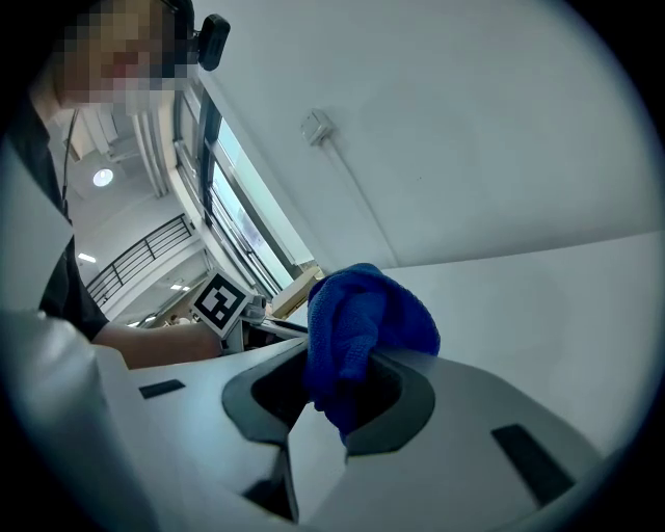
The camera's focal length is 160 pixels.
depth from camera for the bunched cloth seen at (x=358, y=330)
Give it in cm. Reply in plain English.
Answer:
From the lens, the bunched cloth seen at (x=358, y=330) is about 8.5 centimeters away.
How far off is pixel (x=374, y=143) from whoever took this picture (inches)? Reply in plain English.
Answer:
Pixel (x=374, y=143) is at a depth of 13.2 inches.
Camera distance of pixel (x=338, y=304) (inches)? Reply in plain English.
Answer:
The distance from the camera to pixel (x=338, y=304) is 3.6 inches.
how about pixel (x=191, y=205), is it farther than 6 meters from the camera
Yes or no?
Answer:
No.
